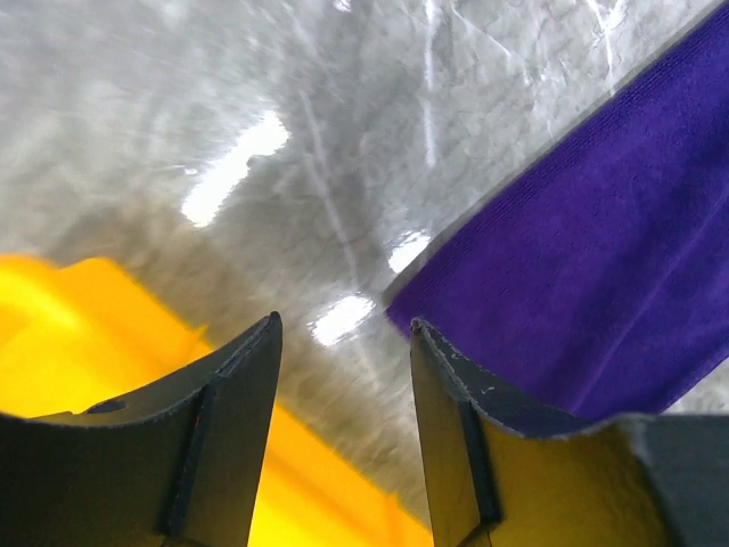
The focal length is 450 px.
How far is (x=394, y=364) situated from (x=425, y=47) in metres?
0.133

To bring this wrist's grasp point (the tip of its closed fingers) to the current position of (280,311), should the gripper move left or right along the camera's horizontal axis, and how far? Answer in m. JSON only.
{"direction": "left", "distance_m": 0.030}

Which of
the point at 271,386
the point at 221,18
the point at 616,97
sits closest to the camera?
the point at 271,386

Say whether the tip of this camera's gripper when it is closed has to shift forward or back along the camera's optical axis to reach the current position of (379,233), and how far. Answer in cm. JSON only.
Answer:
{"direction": "forward", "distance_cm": 3.7}

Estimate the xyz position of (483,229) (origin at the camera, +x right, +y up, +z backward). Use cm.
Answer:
(5.1, 2.0, -18.7)

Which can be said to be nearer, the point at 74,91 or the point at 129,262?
the point at 74,91

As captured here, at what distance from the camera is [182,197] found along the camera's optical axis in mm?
173

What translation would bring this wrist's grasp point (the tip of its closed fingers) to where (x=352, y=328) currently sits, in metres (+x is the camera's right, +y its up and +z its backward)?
(0.001, -0.006, -0.050)

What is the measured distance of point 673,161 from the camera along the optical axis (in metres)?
0.185

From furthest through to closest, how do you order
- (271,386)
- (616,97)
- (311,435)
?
(311,435), (616,97), (271,386)

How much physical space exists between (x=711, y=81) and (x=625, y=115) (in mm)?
35

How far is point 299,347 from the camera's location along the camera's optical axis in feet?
0.654

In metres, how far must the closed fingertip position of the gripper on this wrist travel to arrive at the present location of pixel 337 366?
0.060

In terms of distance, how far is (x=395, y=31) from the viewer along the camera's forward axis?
6.38 inches

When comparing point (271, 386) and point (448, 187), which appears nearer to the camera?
point (271, 386)

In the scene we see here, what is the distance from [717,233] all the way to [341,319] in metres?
0.175

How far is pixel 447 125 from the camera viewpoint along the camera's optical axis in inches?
6.88

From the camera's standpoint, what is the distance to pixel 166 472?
6.6 cm

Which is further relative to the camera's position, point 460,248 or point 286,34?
point 460,248

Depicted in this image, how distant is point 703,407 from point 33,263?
30.7cm

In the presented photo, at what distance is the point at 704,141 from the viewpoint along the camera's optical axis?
183 millimetres

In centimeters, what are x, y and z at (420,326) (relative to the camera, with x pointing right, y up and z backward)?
(1.8, -1.6, -13.9)

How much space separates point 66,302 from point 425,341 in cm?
10.3

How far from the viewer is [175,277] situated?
0.183 meters

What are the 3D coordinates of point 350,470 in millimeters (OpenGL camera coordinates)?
(-6, -95, -218)

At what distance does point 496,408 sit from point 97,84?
6.68 inches

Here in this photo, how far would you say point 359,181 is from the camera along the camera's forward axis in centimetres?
17.8
